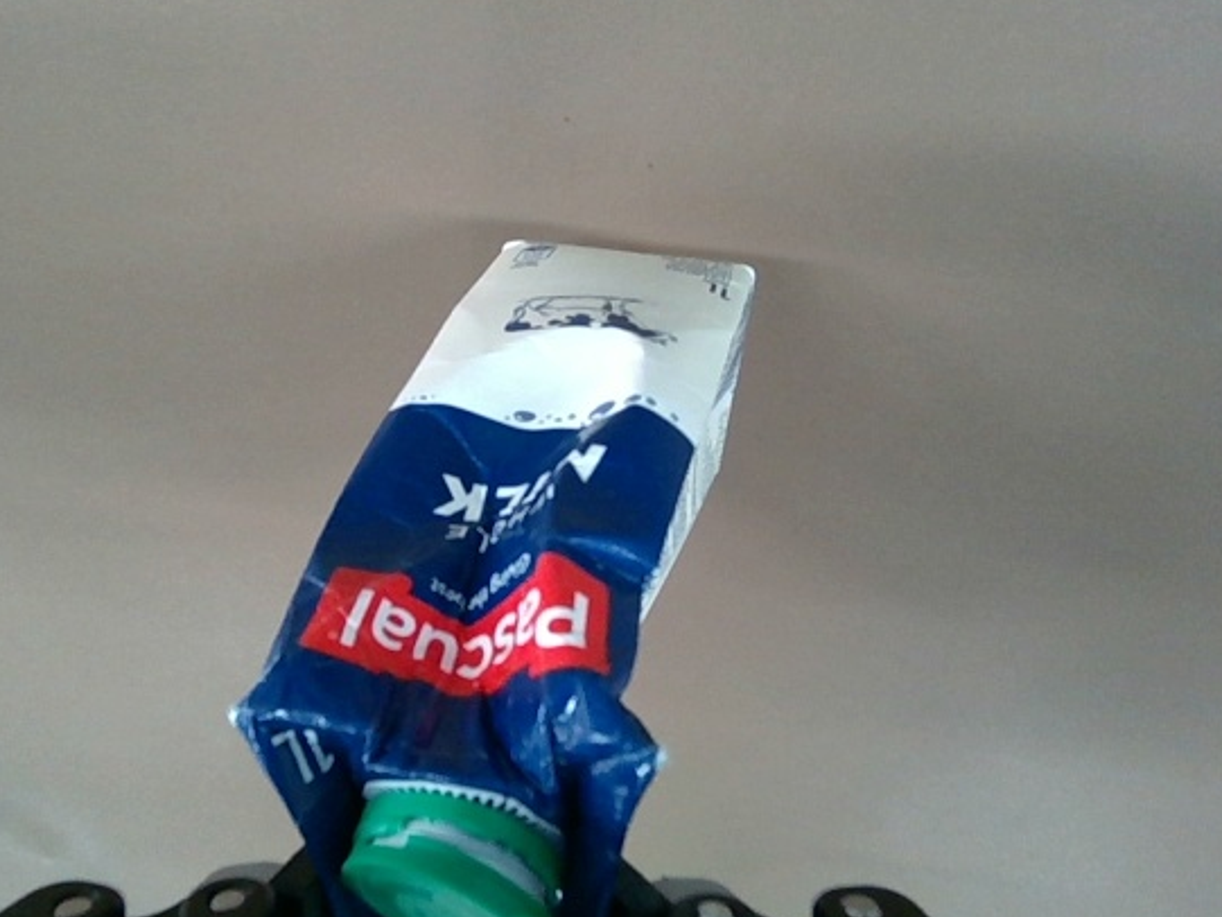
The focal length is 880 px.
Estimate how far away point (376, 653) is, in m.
0.114
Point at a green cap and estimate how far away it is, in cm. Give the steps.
Pixel: (457, 870)
Opposite edges: (356, 837), (550, 910)
Size in pixels = sqrt((550 - 356)^2 + (910 - 837)^2) = 207 px
Real size ≈ 2.5 cm
Depth = focal length * real size / size in pixels = 880 * 2.5 / 207 = 10.6 cm
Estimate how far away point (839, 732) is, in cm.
43.3
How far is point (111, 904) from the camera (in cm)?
10.8
